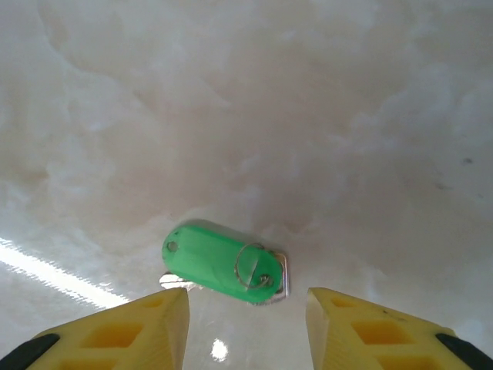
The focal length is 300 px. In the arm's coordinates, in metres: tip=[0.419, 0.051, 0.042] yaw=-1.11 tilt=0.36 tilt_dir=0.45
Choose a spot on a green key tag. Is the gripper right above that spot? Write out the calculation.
Green key tag: pixel (220, 259)
Spot straight below the gripper: (247, 272)
Gap right in the picture ≈ -0.010 m
Gap up in the picture ≈ 0.005 m
Picture right, in the arm's axes = (cos(yaw), sin(yaw)) = (cos(-1.11), sin(-1.11)) = (0.445, -0.896)
Picture up, in the arm's axes = (-sin(yaw), cos(yaw)) = (0.896, 0.445)
Move = gap right · picture right + gap up · picture up = -0.010 · (0.445, -0.896) + 0.005 · (0.896, 0.445) = (0.000, 0.011) m
Goal = tip + move = (0.419, 0.051) + (0.000, 0.011) = (0.419, 0.062) m
Distance to move = √(0.000² + 0.011²) = 0.011 m
Lined up (within 0.02 m)? 0.011 < 0.02, so yes
